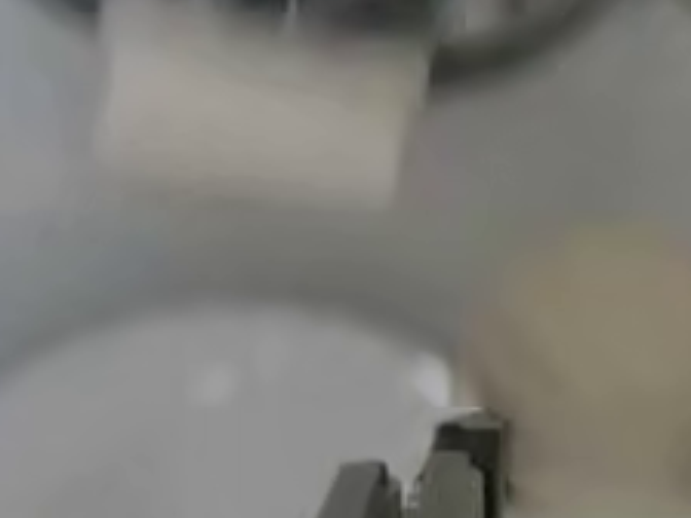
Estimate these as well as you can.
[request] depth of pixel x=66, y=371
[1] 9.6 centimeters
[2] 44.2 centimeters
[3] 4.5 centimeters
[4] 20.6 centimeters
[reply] 2
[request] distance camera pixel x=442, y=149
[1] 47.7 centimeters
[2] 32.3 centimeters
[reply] 1
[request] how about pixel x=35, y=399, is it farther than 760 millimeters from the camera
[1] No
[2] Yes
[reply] 1
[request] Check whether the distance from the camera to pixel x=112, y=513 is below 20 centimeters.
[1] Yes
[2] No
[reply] 2
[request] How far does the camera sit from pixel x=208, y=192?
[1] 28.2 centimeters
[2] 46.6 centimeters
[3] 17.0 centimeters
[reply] 2
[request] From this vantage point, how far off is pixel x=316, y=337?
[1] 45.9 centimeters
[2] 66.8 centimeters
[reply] 1
